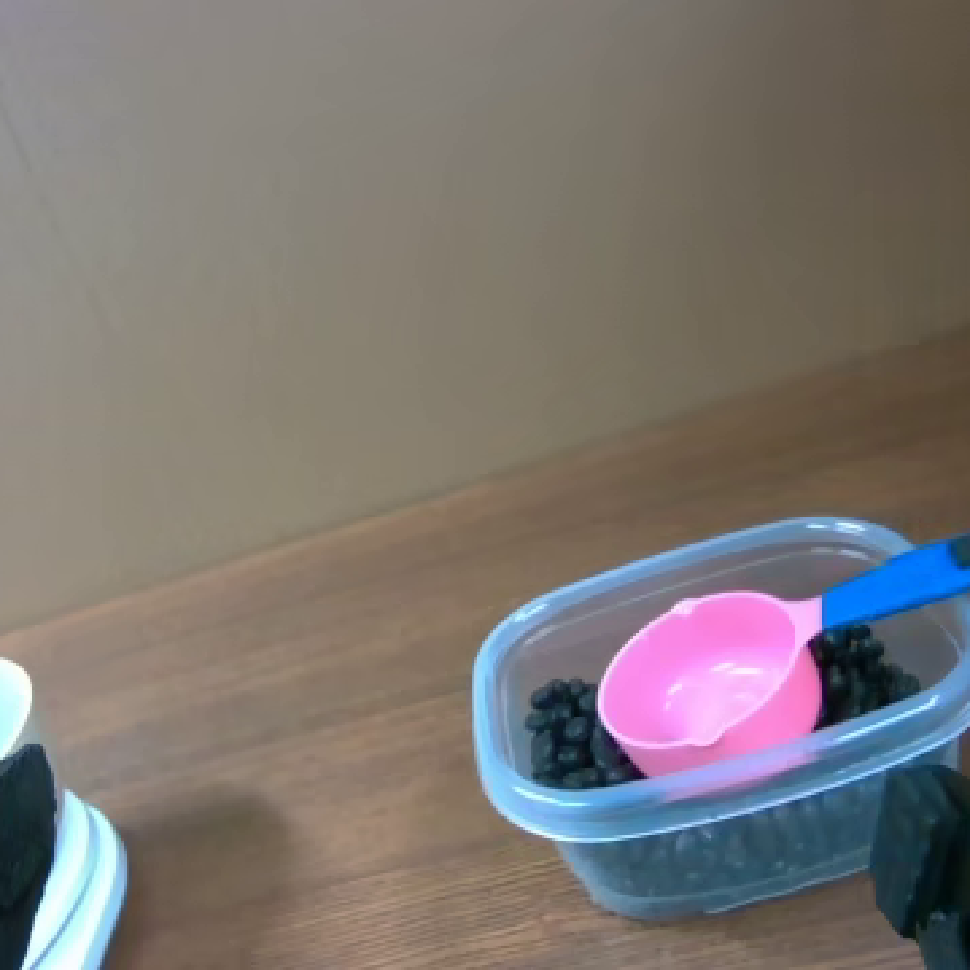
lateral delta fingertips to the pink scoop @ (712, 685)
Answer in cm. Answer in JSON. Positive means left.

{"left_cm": -8.1}

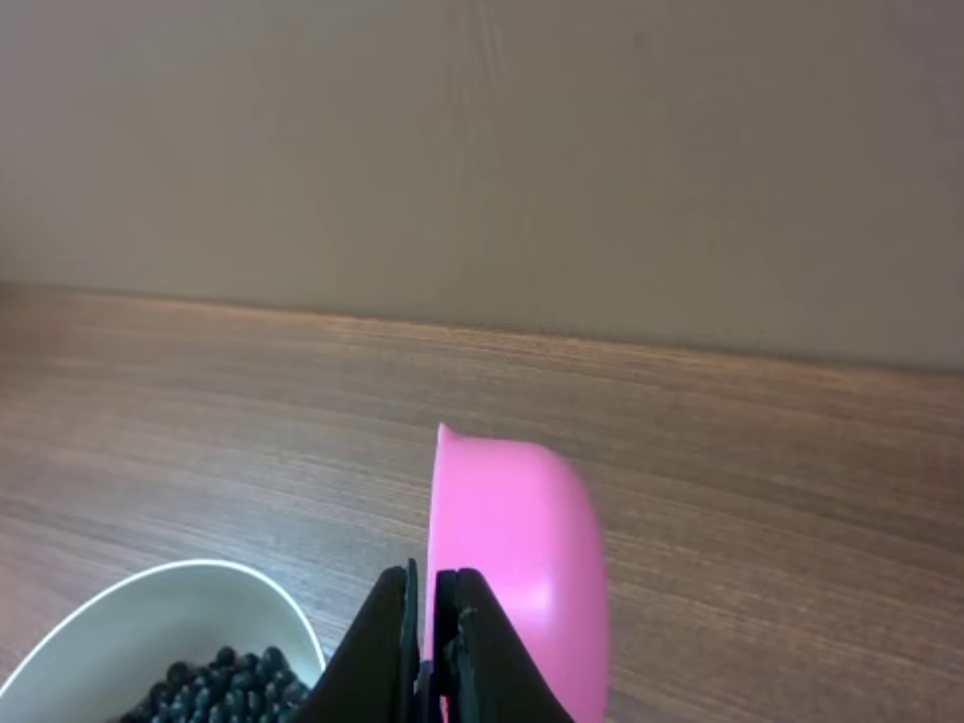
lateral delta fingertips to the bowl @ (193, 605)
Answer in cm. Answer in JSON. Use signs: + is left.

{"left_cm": 11.6}

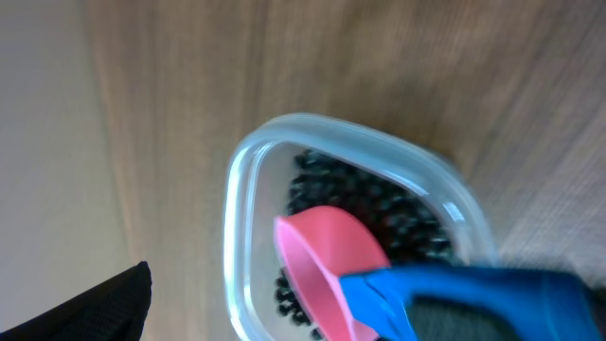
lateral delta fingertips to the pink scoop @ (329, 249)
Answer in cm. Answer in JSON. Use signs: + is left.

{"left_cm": -1.3}

